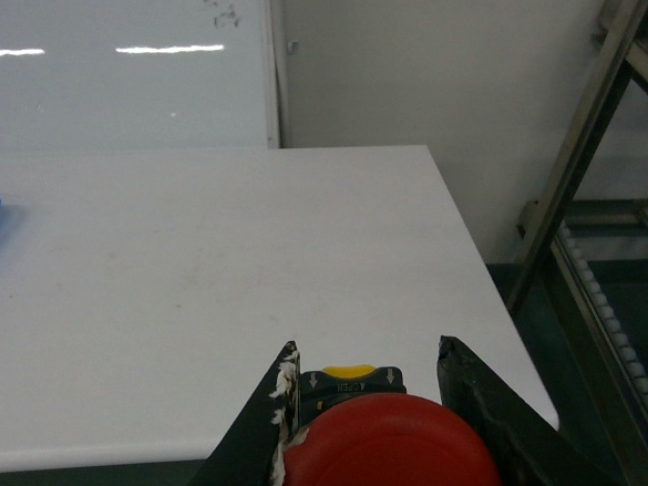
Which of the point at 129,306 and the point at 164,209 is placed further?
the point at 164,209

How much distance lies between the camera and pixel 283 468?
0.070 m

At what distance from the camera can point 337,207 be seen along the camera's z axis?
2.017ft

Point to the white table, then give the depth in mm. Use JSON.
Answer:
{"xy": [191, 279], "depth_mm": 509}

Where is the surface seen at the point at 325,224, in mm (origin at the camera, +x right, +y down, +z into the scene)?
(1, -24, 586)

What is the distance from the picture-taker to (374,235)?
57.1 cm

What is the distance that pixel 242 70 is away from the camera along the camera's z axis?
702 millimetres

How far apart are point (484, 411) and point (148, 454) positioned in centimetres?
36.4

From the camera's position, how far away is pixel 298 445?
0.070m

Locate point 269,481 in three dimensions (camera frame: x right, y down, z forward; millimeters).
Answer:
(-8, 34, 63)

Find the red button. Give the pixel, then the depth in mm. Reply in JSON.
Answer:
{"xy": [388, 456], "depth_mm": 65}

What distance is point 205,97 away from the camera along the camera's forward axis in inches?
28.14

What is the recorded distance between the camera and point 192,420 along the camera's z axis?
0.381m

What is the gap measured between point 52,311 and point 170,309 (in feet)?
0.402

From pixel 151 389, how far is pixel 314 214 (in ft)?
0.982

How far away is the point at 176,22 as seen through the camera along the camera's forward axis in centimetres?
67.3

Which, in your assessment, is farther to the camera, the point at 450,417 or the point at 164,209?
the point at 164,209

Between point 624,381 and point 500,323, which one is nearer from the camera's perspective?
point 500,323

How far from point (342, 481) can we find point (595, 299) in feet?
3.929
